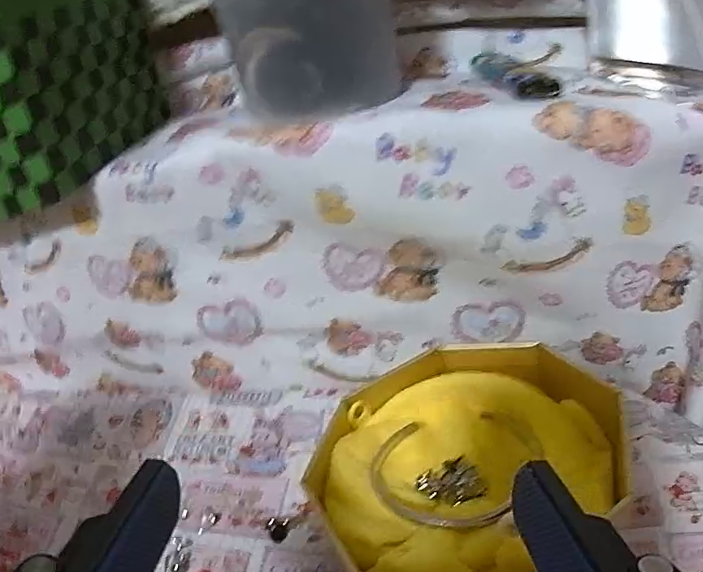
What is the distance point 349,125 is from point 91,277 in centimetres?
16.0

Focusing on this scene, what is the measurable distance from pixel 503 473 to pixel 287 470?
0.104m

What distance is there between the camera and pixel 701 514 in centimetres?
16.4

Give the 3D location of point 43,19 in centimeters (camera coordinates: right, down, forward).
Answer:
(-14.4, -13.0, 17.8)

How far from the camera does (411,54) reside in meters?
0.266

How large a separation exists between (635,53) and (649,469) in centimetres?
19.9

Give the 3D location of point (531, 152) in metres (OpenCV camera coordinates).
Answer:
(0.070, -0.053, 0.181)

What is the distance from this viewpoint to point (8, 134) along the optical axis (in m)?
0.180

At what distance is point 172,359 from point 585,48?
0.985 ft

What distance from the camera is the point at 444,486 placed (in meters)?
0.176

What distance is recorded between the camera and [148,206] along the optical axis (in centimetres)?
22.1

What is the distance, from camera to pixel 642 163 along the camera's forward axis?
0.174m

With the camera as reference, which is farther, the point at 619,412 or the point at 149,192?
the point at 149,192

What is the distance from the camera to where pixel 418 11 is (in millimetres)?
257

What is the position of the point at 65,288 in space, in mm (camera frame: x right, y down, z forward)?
(-164, -2, 252)

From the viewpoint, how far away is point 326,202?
0.207 meters

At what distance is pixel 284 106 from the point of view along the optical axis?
0.692ft

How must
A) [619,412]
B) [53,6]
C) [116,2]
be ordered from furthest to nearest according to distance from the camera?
[116,2], [53,6], [619,412]

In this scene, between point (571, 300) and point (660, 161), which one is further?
point (571, 300)

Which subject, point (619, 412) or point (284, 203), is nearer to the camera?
point (619, 412)

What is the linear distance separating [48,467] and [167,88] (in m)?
0.251

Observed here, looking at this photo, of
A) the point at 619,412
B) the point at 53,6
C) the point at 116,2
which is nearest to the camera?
the point at 619,412

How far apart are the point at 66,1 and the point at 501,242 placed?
0.795 feet
